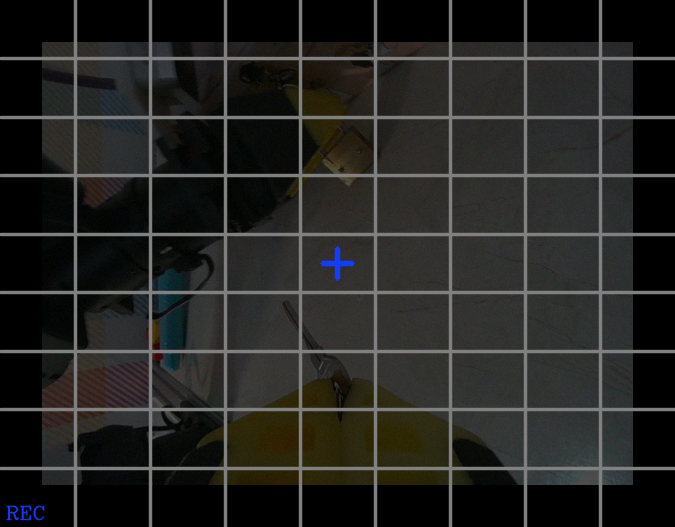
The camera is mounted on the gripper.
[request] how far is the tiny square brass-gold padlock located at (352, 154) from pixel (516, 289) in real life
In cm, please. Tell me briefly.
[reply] Roughly 12.6cm.
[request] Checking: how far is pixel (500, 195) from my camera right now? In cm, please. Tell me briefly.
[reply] Depth: 17.5cm.
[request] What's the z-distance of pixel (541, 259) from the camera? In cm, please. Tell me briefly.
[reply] Roughly 16.1cm.
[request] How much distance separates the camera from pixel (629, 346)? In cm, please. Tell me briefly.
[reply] Depth: 13.8cm.
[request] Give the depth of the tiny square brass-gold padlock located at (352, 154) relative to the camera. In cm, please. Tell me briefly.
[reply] 23.1cm or so.
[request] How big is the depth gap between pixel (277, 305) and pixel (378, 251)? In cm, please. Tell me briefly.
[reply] Close to 9.6cm.
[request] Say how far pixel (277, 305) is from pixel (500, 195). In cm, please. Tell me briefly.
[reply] Best guess: 21.8cm.
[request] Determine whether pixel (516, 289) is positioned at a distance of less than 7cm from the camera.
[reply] No
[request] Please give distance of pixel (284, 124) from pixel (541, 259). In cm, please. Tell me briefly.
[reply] Just about 14.2cm.
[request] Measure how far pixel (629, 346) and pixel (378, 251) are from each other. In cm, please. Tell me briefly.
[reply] About 13.6cm, straight-line.
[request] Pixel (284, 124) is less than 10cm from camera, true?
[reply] No
